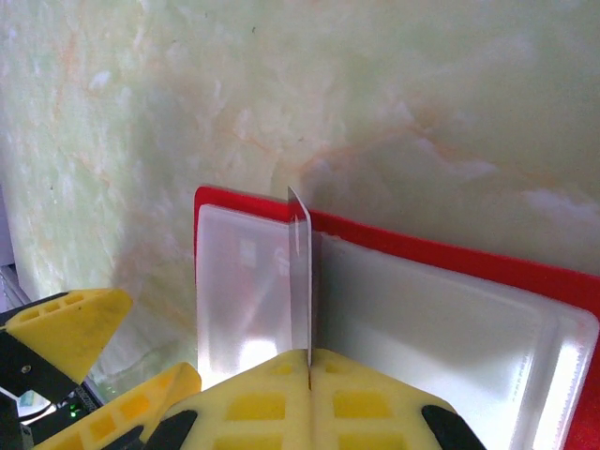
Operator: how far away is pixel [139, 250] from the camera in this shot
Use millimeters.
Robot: Roughly 223 millimeters.
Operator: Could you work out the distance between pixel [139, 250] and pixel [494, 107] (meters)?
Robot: Roughly 0.205 meters in a straight line.
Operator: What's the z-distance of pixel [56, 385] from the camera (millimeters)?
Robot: Depth: 218 millimeters.
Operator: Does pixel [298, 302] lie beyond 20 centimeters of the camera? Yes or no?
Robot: no
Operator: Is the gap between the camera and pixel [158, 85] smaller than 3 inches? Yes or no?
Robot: no
